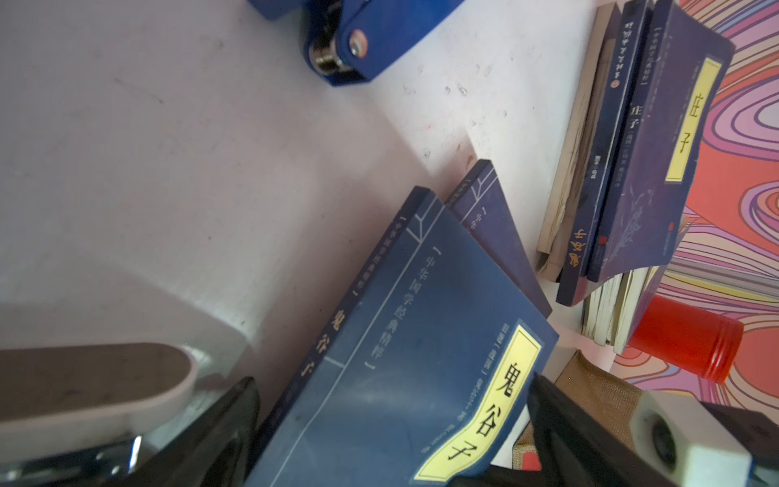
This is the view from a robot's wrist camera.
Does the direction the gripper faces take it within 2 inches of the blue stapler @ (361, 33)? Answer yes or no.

no

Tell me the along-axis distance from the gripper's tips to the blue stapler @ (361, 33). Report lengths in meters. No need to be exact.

approx. 0.03 meters

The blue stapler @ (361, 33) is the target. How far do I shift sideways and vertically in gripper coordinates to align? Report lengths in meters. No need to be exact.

0.01 meters left; 0.10 meters up

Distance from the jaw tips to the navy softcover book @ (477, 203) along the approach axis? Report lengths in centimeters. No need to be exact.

approx. 7 centimeters

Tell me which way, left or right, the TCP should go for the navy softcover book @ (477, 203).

right

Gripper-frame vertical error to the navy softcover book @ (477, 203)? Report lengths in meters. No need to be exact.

0.04 meters up

